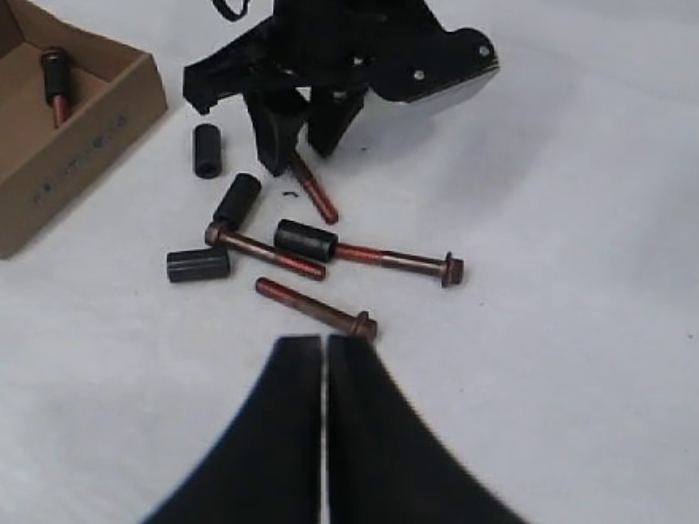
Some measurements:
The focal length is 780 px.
I want to know how far the surface at x=46, y=294 is from the surface at x=170, y=50. (in millimeters) Digits only.
210
I want to know how far the surface at x=447, y=405 is from the surface at x=210, y=418. (in millimeters) Digits only.
119
I want to know how far the surface at x=458, y=292 is from the surface at x=40, y=489. (in millimeters) Digits only.
234
What is the depth value of the surface at x=458, y=292 in millimeters? Digits only.
438
Depth estimate for the surface at x=170, y=50, please. (in millimeters) Digits only.
557
Depth check: is the surface at x=210, y=418 in front of the surface at x=229, y=34 from the camera's point of view? Yes or no?
Yes.
How far is the surface at x=40, y=489 from where the picture was taken in millimeters? Digits only.
386
Estimate the distance between the camera and the surface at x=447, y=405. (in millimeters) Digits only.
403
